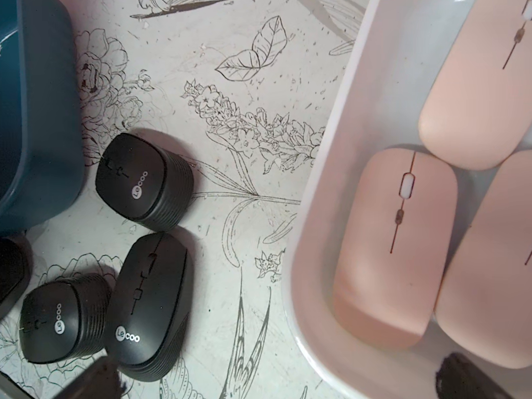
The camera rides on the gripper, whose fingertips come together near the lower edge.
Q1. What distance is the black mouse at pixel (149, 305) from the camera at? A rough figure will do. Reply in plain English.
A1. 23 cm.

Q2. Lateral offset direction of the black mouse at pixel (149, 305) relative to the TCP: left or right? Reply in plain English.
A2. My answer: left.

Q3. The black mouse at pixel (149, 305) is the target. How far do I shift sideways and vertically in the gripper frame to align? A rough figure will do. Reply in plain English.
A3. The gripper should go 9 cm left and 8 cm down.

